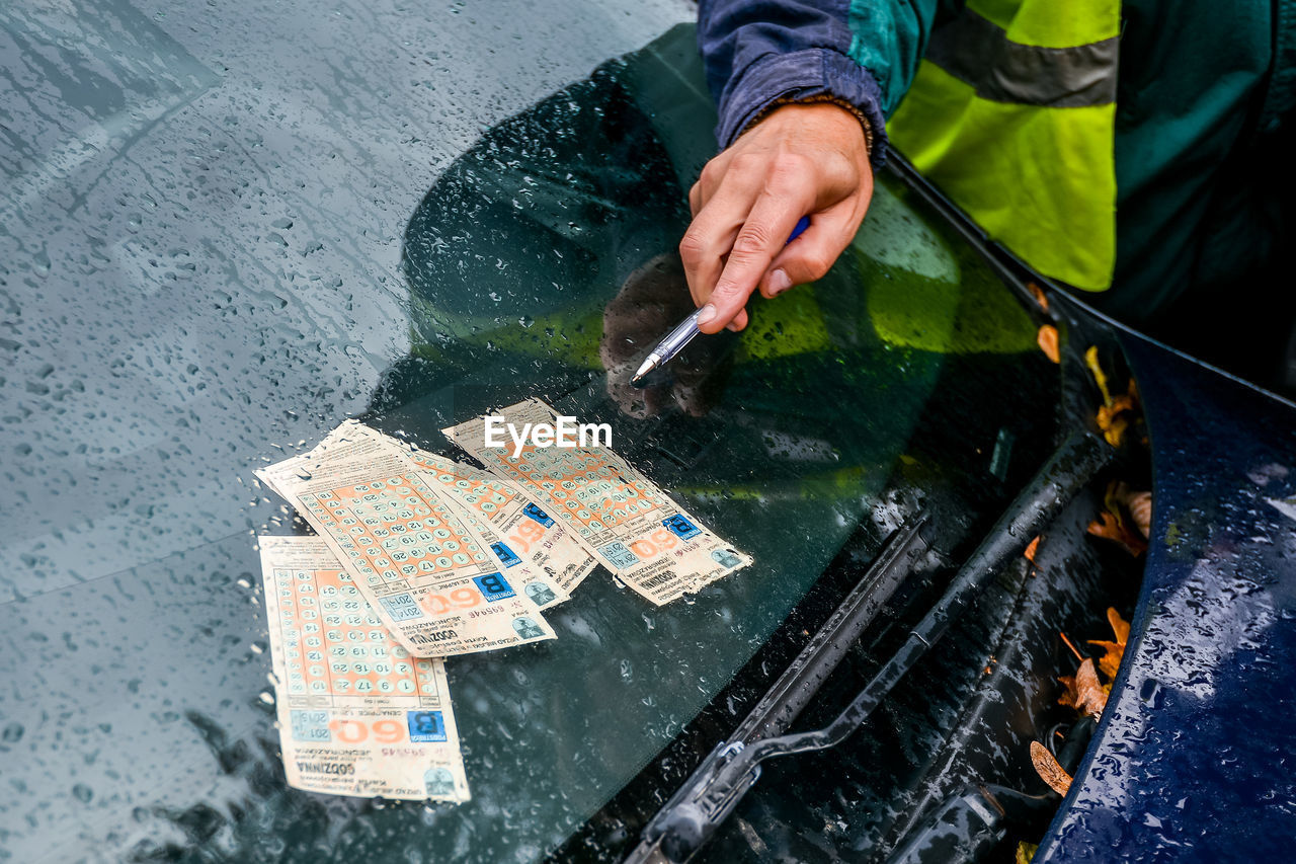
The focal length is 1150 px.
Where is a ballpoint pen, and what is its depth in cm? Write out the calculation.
Pixel: (690, 327)
Endpoints: (630, 382), (809, 218)
Size in the image = √((809 − 630)² + (382 − 218)²) = 243 px
Physical size ≈ 12.7 cm
Distance = focal length × physical size / size in the image = 1150 × 12.7 / 243 = 60.1 cm
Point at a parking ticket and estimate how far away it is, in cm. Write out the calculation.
Pixel: (606, 508)
Endpoints: (470, 420), (716, 578)
Size in the image = √((716 − 470)² + (578 − 420)²) = 292 px
Physical size ≈ 13.7 cm
Distance = focal length × physical size / size in the image = 1150 × 13.7 / 292 = 54.0 cm
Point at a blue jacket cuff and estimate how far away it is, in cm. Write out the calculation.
Pixel: (800, 87)
Endpoints: (721, 93), (880, 92)
Size in the image = √((880 − 721)² + (93 − 92)²) = 159 px
Physical size ≈ 9.9 cm
Distance = focal length × physical size / size in the image = 1150 × 9.9 / 159 = 71.6 cm
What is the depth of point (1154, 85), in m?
0.841
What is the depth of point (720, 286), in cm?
61.0
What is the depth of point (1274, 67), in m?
0.787
